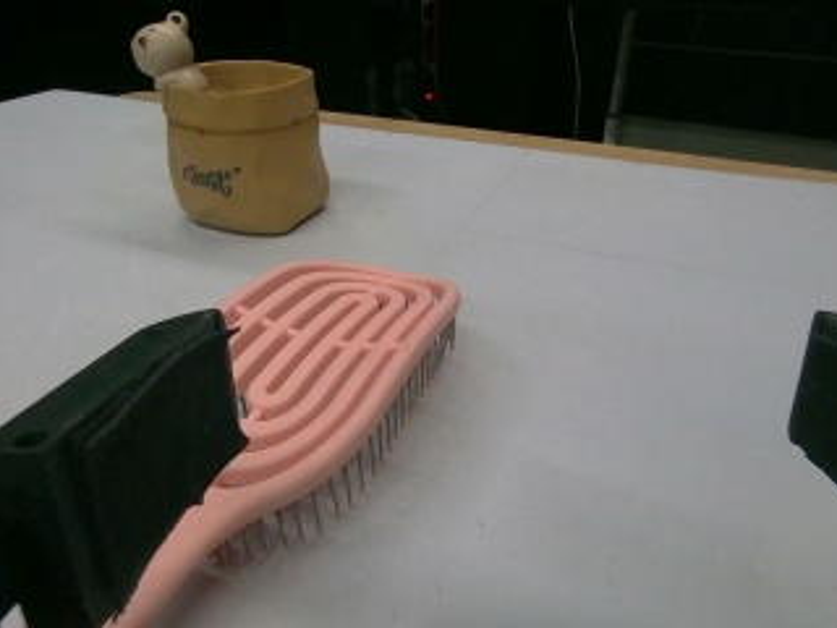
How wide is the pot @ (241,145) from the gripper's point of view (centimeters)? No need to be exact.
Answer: ~8 centimeters
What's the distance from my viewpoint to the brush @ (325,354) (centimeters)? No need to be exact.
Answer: ~17 centimeters
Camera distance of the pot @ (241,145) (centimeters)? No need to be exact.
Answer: ~28 centimeters
